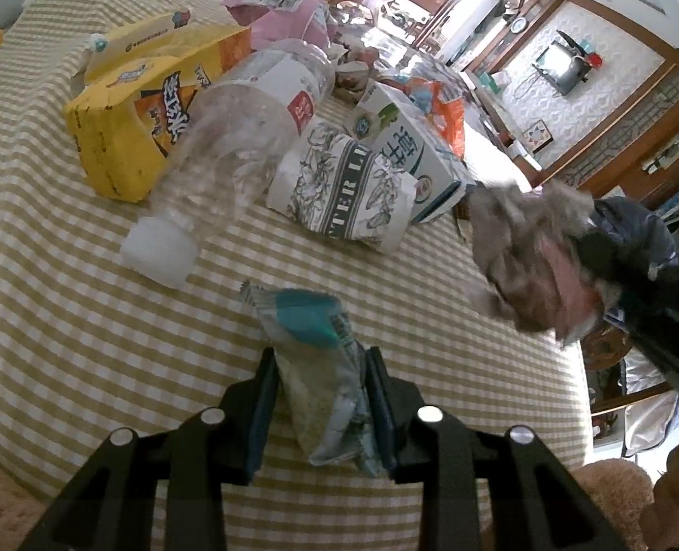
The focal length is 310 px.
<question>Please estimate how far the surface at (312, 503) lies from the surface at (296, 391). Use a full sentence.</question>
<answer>Measured point to point, the surface at (312, 503) and the surface at (296, 391) are 2.5 in apart.</answer>
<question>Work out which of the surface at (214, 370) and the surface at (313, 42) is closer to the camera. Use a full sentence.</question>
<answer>The nearer to the camera, of the surface at (214, 370) and the surface at (313, 42), is the surface at (214, 370).</answer>
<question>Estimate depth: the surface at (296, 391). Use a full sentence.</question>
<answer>The depth of the surface at (296, 391) is 4.0 in.</answer>
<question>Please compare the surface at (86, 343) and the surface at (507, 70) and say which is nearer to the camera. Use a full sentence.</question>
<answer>Between the surface at (507, 70) and the surface at (86, 343), the nearer to the camera turns out to be the surface at (86, 343).</answer>
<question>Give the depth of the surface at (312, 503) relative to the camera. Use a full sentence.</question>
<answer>The photo places the surface at (312, 503) at a depth of 4.4 in.</answer>
